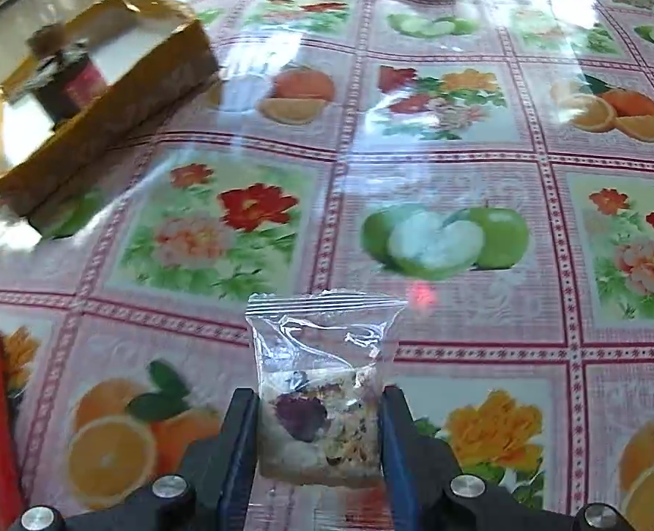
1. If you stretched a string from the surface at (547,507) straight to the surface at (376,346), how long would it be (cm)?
10.1 cm.
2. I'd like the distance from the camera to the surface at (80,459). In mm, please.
167 mm.
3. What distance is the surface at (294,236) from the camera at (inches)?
9.2 in.
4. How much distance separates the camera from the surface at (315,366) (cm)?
12.0 cm.
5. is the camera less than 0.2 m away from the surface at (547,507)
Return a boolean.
True
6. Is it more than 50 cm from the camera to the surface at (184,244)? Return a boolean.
False
